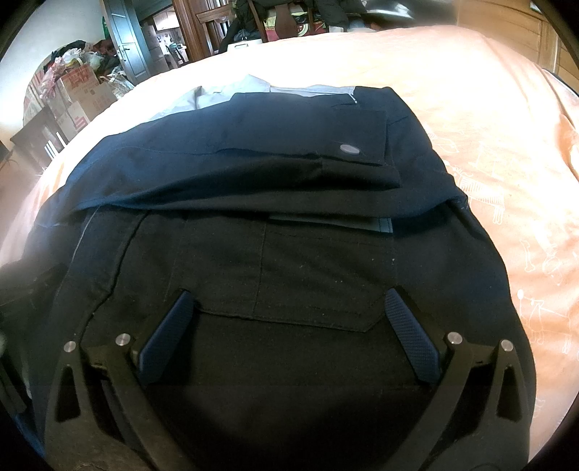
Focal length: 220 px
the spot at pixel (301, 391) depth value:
62 mm
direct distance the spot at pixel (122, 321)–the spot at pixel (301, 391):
84 mm
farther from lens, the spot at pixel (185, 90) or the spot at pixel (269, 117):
the spot at pixel (185, 90)
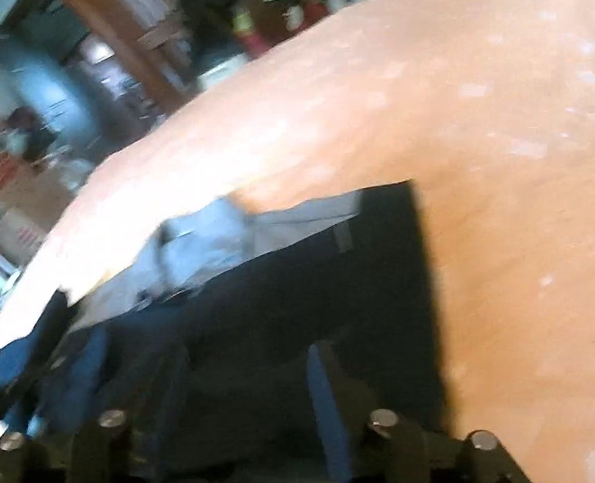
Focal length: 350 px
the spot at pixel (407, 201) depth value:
255 mm
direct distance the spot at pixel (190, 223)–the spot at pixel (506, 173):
354 mm
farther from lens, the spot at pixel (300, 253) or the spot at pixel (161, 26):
the spot at pixel (161, 26)
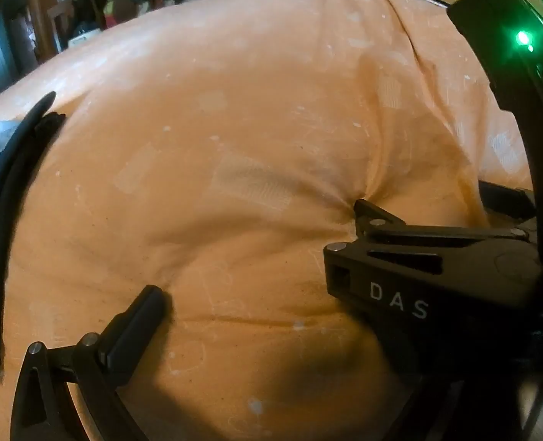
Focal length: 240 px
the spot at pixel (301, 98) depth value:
128 mm
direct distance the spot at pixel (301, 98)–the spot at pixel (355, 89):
42 mm
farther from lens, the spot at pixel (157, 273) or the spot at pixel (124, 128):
the spot at pixel (124, 128)
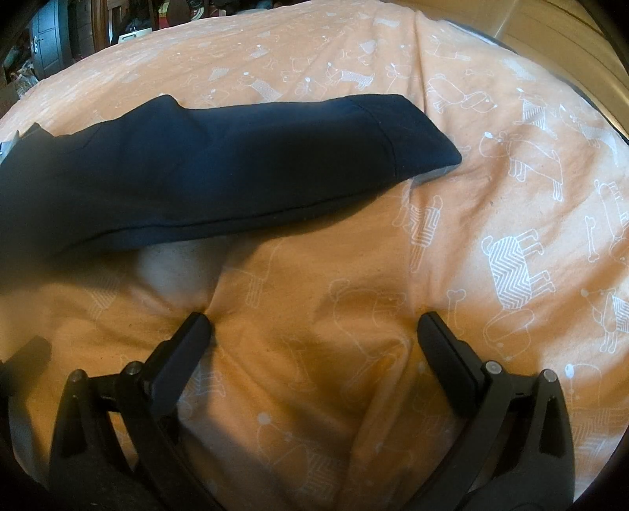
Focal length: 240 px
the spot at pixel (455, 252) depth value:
93 mm
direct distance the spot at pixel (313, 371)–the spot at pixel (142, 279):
79 mm
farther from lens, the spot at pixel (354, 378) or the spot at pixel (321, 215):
the spot at pixel (321, 215)
